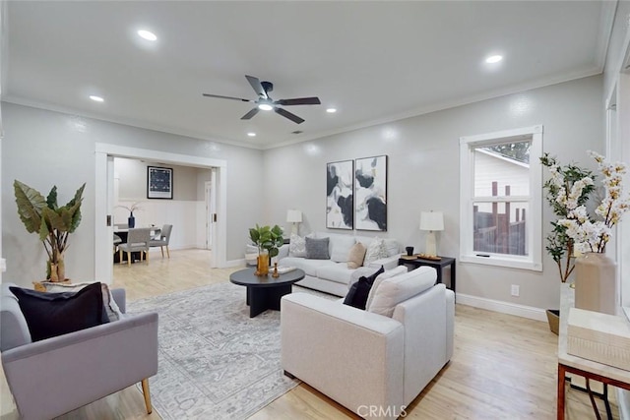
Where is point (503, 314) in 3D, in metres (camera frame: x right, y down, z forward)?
(2.32, 1.29, 3.51)

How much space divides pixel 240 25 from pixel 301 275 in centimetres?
272

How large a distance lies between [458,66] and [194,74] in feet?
9.31

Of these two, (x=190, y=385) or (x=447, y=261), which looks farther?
(x=447, y=261)

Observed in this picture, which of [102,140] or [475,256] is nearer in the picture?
[475,256]

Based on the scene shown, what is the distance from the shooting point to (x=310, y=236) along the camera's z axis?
17.0ft

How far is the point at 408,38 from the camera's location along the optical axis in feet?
8.16

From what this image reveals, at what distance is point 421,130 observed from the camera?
4.26 m

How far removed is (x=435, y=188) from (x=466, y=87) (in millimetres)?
1357

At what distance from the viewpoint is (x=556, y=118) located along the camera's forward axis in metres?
3.21

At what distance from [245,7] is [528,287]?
161 inches

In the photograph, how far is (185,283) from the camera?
193 inches

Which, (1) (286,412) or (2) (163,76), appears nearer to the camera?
(1) (286,412)

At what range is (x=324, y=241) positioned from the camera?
194 inches

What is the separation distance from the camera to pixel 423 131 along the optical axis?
4.24 m

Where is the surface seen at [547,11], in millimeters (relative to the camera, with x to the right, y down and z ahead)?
(1744, -1490, 2135)

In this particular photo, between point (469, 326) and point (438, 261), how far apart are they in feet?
2.71

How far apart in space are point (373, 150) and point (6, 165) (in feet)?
17.3

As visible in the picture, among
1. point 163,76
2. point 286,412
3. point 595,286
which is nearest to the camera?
point 595,286

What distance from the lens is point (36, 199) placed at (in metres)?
3.65

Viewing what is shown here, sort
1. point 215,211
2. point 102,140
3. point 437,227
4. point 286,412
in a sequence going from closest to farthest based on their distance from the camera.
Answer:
point 286,412
point 437,227
point 102,140
point 215,211

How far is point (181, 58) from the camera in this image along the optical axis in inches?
112

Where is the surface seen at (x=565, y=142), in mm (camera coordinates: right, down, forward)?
(2778, -753, 3160)
